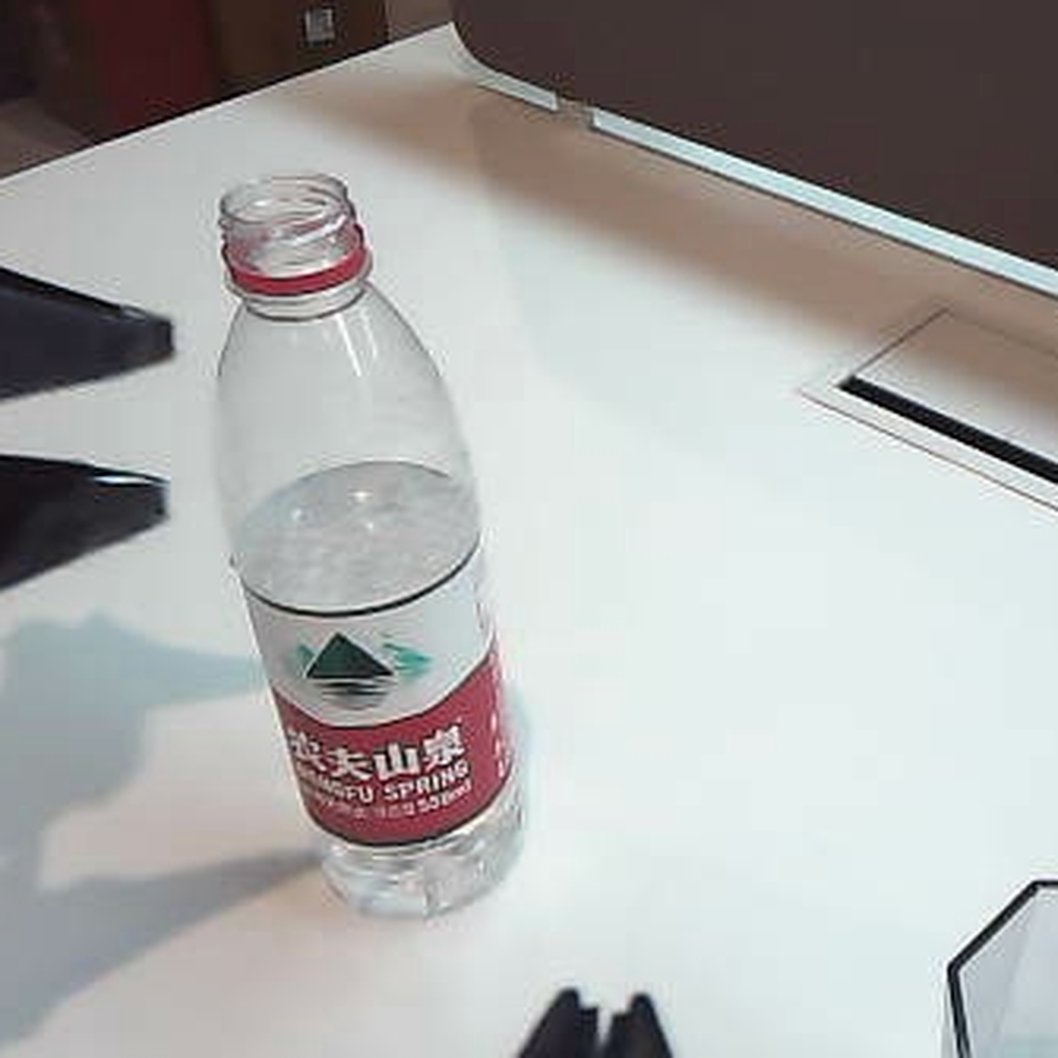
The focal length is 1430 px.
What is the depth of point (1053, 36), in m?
0.66
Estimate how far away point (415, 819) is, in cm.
39.9
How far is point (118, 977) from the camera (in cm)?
42.5
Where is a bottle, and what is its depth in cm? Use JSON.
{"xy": [342, 478], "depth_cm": 33.9}
